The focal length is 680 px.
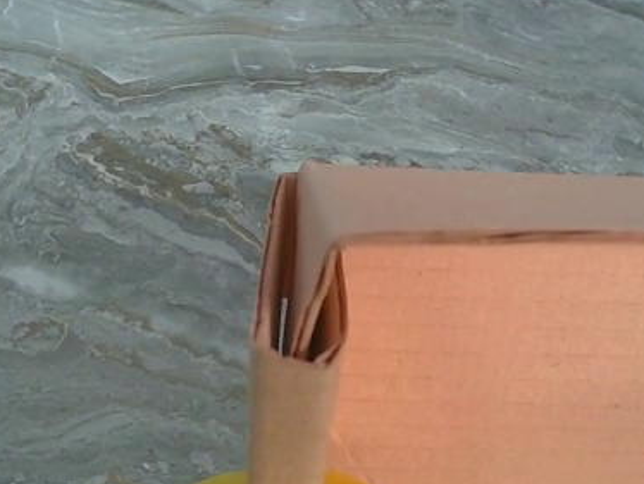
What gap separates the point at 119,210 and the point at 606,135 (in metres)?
0.371

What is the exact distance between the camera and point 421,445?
0.331 ft

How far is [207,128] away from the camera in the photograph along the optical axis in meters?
0.376

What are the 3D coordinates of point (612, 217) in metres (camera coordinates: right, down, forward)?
(0.033, -0.003, 0.080)

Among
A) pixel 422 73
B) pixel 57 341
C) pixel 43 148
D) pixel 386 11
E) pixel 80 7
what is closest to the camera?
pixel 57 341

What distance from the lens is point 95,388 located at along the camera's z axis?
0.861ft

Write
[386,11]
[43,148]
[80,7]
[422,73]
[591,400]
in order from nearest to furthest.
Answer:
1. [591,400]
2. [43,148]
3. [80,7]
4. [422,73]
5. [386,11]

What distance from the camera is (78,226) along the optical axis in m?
0.306

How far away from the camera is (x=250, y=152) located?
376mm

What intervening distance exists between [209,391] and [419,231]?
0.225 m

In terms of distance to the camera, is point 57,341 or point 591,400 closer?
point 591,400

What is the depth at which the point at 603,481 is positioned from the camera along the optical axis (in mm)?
109

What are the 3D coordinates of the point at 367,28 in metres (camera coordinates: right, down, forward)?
(0.032, -0.155, 0.497)

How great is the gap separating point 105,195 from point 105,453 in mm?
129

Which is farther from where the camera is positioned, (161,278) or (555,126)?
(555,126)

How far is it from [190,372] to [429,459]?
0.195 m

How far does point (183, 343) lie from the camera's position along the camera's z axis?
28.8cm

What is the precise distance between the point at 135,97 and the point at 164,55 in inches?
1.77

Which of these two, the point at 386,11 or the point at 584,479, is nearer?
the point at 584,479

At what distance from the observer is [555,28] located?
23.60 inches

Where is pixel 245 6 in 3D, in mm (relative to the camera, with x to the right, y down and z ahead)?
(-53, -161, 462)

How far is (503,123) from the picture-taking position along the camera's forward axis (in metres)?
0.480

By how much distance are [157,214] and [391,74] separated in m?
0.217
